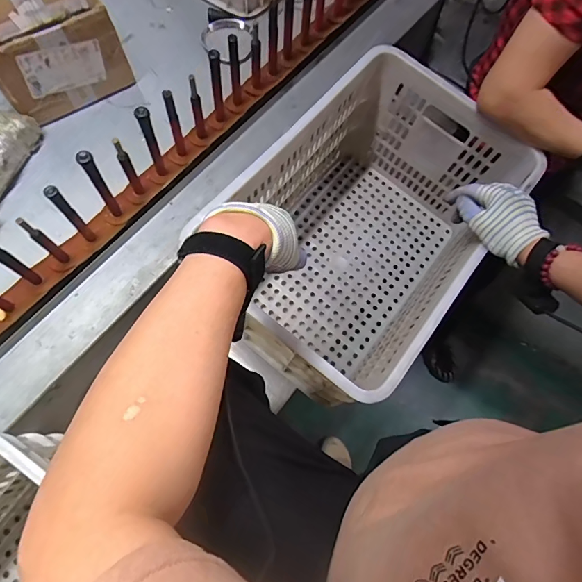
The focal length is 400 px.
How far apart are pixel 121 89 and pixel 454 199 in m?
0.637

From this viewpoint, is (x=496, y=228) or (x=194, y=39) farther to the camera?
(x=194, y=39)

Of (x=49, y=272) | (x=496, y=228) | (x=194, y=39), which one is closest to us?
(x=496, y=228)

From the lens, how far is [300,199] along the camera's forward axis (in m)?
0.864

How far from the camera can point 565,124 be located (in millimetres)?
604

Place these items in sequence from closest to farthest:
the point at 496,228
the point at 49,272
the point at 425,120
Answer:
the point at 496,228, the point at 49,272, the point at 425,120

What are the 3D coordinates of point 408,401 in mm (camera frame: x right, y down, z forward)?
(396, 370, 1341)

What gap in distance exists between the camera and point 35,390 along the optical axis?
1.877 ft

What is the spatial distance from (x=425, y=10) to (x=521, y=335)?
0.999 metres

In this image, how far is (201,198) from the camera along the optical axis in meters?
0.693

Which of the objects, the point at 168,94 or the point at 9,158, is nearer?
the point at 168,94

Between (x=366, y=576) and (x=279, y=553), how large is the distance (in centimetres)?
9.1

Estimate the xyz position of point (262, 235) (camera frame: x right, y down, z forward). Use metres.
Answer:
(-0.024, -0.046, 0.329)

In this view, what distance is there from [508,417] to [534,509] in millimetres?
1316

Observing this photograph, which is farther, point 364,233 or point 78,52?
point 364,233

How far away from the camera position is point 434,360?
1.338m

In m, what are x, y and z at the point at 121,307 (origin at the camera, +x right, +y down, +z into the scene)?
(-0.261, 0.025, 0.617)

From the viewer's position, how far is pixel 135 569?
0.592 ft

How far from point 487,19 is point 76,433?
0.959 m

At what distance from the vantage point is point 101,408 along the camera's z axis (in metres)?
0.235

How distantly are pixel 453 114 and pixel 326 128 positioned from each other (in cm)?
21.1

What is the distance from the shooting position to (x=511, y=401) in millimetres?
1354

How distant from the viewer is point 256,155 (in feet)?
2.506
